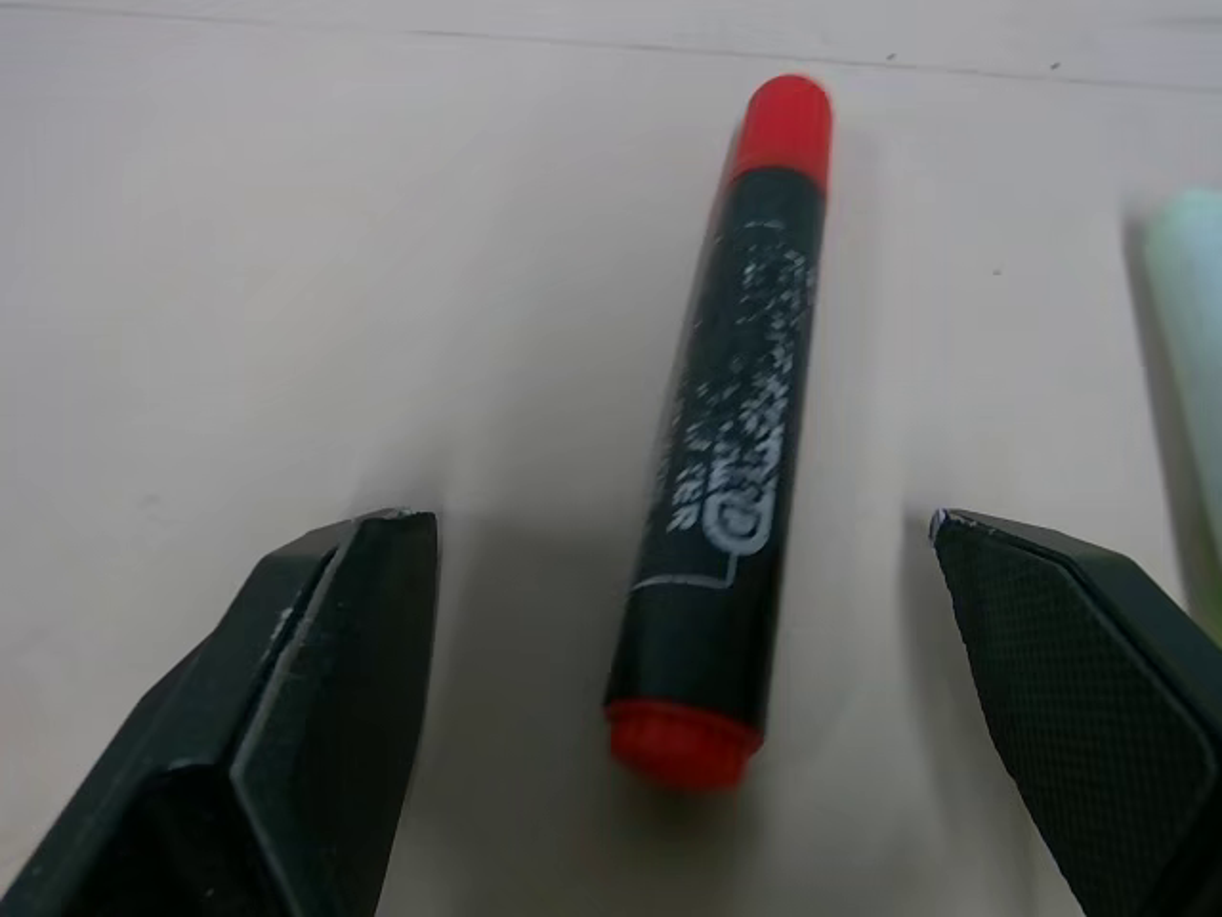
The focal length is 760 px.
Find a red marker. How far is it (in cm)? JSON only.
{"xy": [726, 480], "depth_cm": 9.2}
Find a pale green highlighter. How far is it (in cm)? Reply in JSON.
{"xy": [1192, 346], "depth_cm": 12.4}
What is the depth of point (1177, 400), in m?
0.121
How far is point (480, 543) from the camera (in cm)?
10.5
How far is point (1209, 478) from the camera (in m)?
0.112
